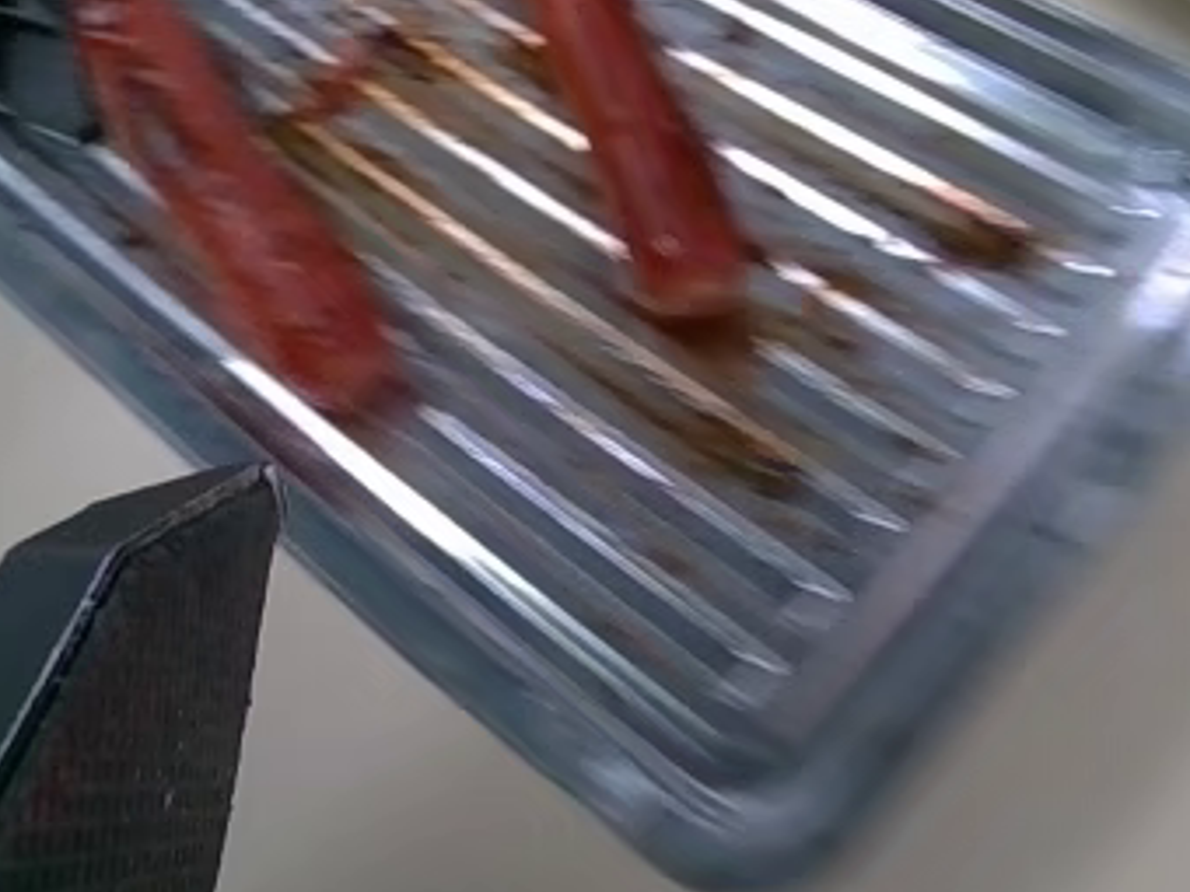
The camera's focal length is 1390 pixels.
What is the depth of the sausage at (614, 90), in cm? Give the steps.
True size ≈ 1.9 cm
Edge pixels: (570, 107), (662, 72)
Size in the image = √((662 − 570)² + (107 − 72)²) = 98 px
Depth = focal length × true size / size in the image = 1390 × 1.9 / 98 = 26.9 cm
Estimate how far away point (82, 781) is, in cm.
6.7
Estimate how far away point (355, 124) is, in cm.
28.8
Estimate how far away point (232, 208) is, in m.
0.264
